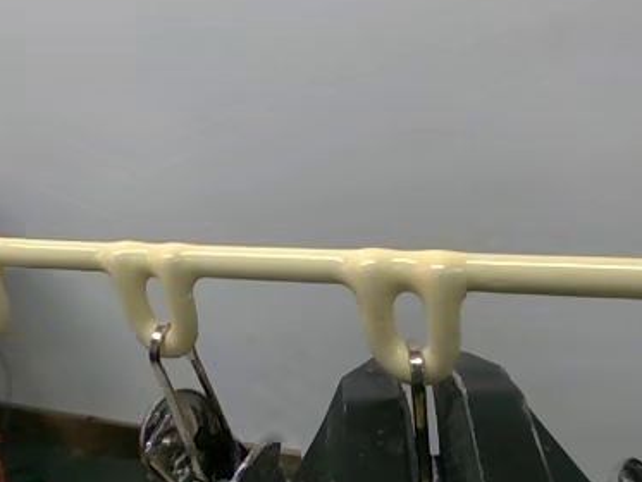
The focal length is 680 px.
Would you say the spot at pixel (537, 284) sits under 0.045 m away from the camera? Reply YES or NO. NO
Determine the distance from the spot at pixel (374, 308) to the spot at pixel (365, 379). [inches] Around 0.4 in, point to point.
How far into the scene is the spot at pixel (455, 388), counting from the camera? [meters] Approximately 0.081 m.
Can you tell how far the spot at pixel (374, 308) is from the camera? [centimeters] The camera is 8.9 cm from the spot at pixel (374, 308).
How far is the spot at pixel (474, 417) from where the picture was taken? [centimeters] Estimated at 7.4 cm.
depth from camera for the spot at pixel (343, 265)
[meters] Around 0.092 m.
